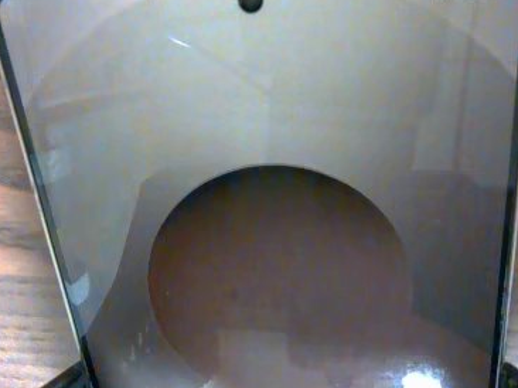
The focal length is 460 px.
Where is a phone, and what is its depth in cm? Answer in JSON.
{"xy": [271, 116], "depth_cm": 7.7}
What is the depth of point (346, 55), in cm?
7.4
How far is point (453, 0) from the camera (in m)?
0.070
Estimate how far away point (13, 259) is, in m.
0.089
